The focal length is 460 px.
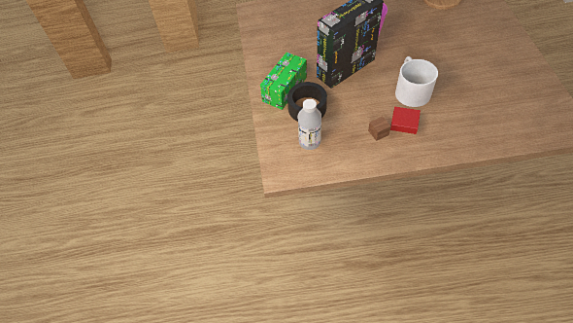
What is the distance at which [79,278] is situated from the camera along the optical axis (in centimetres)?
173.8

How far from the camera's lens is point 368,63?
4.319 ft

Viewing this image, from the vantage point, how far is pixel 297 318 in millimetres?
1637

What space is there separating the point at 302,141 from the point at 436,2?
2.125ft

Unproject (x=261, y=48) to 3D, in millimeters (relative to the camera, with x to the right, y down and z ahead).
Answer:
(-76, -342, 1378)

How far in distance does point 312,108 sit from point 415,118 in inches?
11.23

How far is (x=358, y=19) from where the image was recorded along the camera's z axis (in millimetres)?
1142

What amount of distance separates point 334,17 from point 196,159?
1089 mm

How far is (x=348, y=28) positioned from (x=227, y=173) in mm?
1008

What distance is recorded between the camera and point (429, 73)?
3.993ft

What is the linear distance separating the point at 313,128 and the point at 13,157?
1.70 m

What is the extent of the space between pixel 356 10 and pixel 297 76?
0.724 feet

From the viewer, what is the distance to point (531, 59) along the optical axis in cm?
129.4

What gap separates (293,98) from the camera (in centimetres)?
123.0

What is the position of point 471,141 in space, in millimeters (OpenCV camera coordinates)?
(439, -48, 1159)

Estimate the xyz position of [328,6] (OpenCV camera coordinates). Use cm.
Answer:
(13.1, -48.9, 146.5)

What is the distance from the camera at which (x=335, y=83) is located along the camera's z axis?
49.95 inches

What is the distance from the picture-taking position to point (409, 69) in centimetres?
122.9
